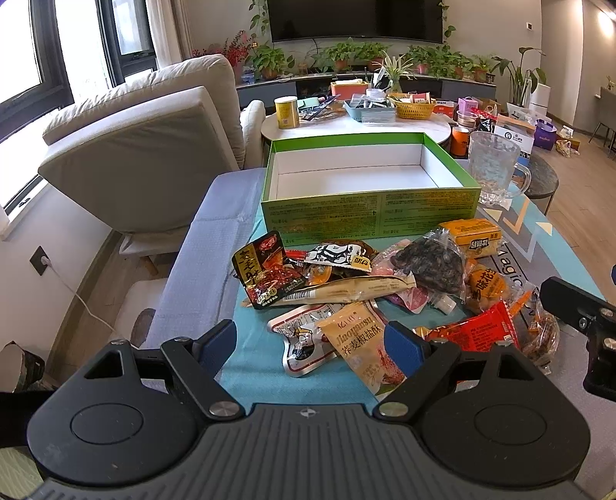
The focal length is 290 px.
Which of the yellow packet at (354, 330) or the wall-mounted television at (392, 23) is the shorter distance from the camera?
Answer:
The yellow packet
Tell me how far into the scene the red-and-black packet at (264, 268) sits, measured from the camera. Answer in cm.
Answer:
30.7cm
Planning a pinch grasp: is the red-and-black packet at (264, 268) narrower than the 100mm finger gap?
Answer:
Yes
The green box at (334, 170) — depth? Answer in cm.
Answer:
49.0cm
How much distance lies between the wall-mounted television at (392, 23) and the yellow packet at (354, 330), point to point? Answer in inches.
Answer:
106.4in
